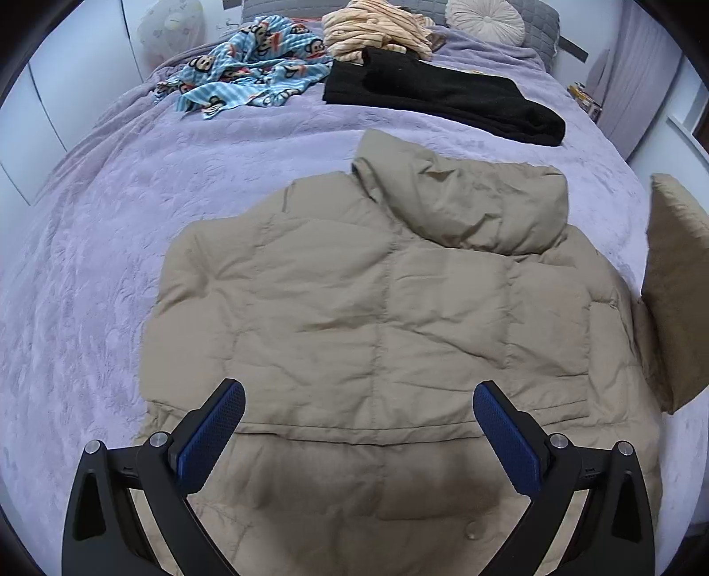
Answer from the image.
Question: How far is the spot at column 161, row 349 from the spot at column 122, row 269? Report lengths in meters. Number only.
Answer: 0.152

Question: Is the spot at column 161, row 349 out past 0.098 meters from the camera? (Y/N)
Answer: Y.

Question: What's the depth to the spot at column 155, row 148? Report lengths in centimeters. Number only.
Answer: 32.3

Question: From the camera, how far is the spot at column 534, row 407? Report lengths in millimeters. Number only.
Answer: 163

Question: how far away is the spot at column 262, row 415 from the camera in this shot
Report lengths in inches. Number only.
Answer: 6.2

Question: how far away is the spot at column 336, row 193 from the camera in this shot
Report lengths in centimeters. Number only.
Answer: 22.4

